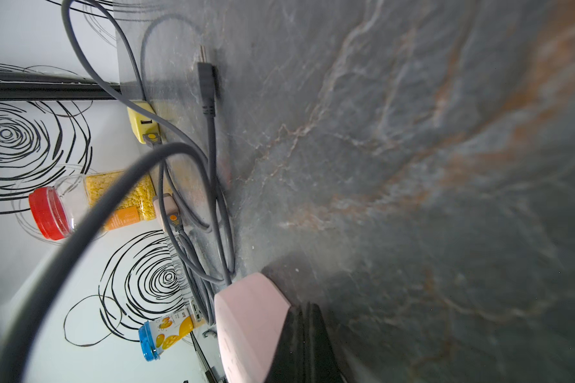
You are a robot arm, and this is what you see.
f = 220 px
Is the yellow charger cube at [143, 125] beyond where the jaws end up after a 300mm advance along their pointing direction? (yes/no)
no
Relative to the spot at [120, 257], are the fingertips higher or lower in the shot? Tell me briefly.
In the shot, the fingertips appear lower than the spot at [120, 257].
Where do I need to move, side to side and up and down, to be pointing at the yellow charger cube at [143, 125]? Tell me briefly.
Roughly 213mm left and 35mm up.
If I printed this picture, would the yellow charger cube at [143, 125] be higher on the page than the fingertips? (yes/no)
Yes.
